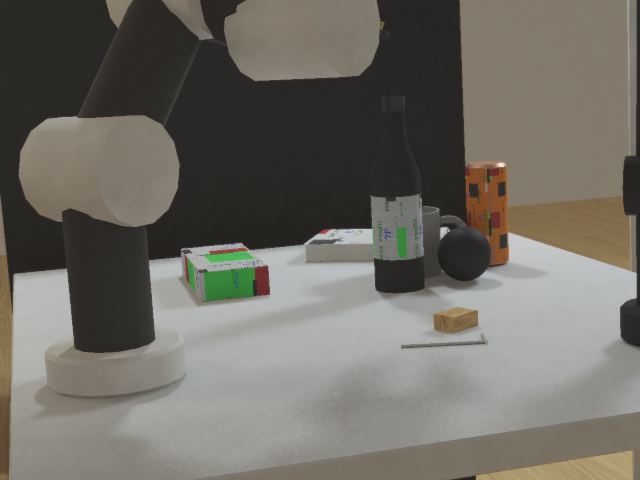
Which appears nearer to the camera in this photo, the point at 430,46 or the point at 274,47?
the point at 274,47

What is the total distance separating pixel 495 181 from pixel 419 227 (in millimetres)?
161

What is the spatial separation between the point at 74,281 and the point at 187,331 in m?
0.229

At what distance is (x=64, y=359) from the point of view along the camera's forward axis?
3.134ft

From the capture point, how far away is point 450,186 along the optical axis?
186.3 centimetres

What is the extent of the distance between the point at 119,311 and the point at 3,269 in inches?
172.66

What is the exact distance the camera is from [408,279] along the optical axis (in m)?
1.303

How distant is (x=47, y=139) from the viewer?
37.73 inches

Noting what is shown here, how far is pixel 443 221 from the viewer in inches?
55.24

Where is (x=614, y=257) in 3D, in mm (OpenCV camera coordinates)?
(1236, 73, 4607)

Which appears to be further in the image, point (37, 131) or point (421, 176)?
point (421, 176)

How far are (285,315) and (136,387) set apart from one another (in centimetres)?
30.1

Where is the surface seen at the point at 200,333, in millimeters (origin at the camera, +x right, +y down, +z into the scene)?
(-127, 99, 1163)

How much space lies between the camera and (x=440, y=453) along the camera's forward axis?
79.7cm

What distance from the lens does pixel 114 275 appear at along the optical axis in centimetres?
95.7

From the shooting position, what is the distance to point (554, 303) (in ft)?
3.963

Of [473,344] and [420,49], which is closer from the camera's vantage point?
[473,344]
